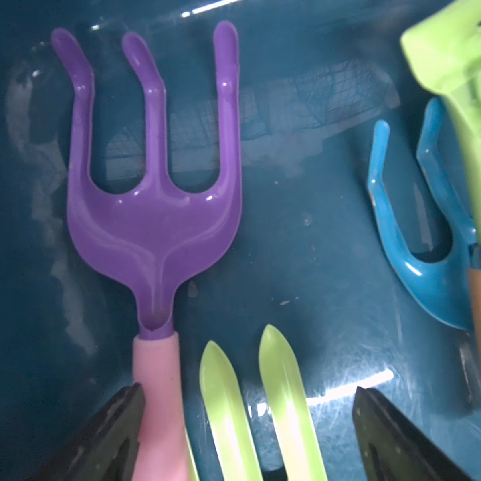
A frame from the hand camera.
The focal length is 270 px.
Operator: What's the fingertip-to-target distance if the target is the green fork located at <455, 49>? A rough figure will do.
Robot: 13 centimeters
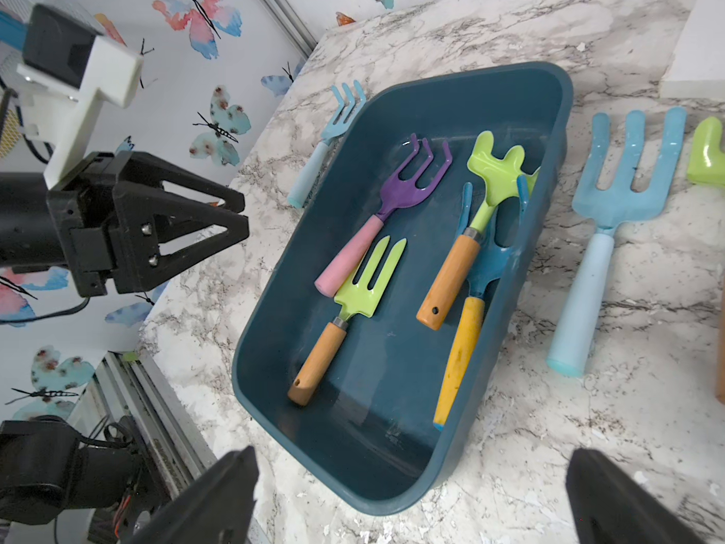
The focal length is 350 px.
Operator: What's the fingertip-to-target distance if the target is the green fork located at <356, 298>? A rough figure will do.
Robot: 28 centimeters
